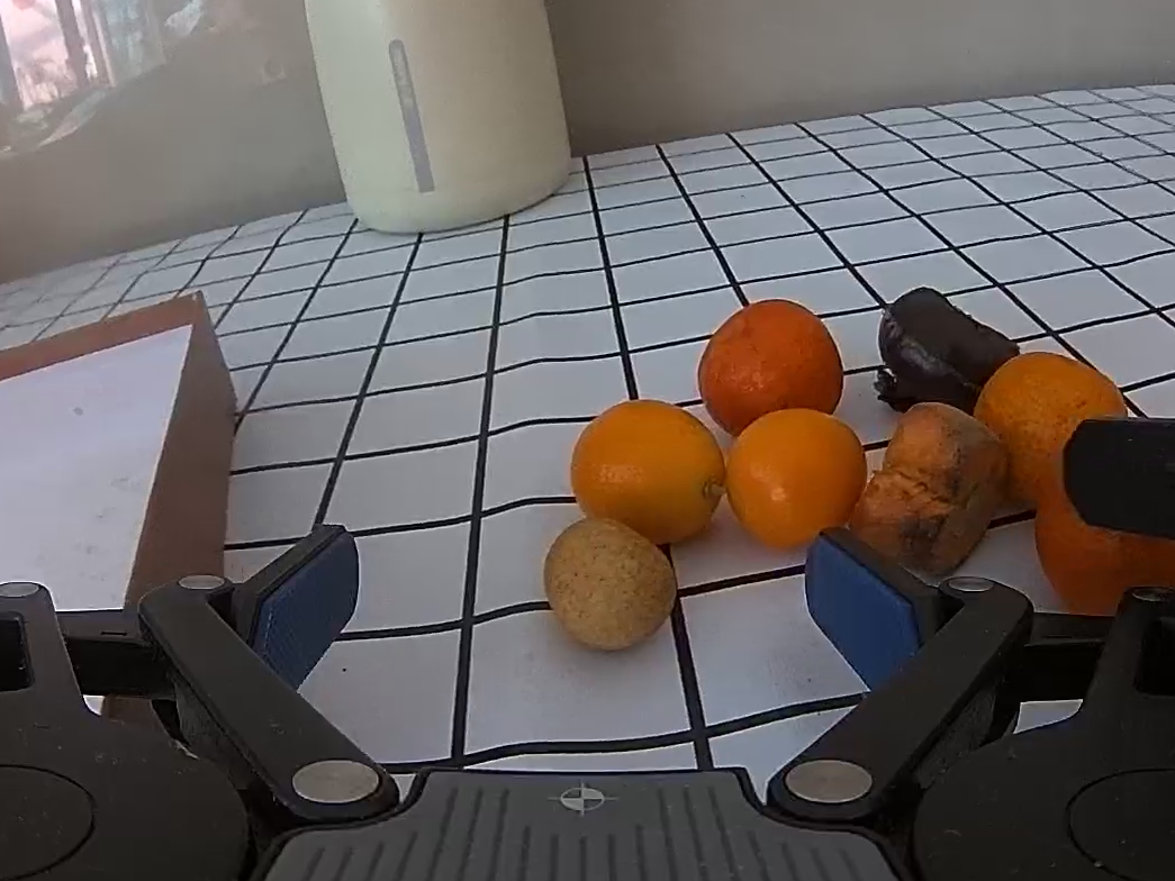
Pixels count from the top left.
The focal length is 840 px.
Question: If the wrist camera were aimed at the small tan round fruit located at (608, 582), which way should it pan to aim at the shrivelled brown fruit located at (927, 487), right or left?
Answer: right

Question: Would pushing the cream thermos jug away from the shrivelled brown fruit located at (927, 487) send it rightward in this image?
Answer: no

Question: Making a collage where they overlap and the real depth order is kept, which of the shrivelled brown fruit located at (927, 487) or the cream thermos jug goes behind?
Answer: the cream thermos jug

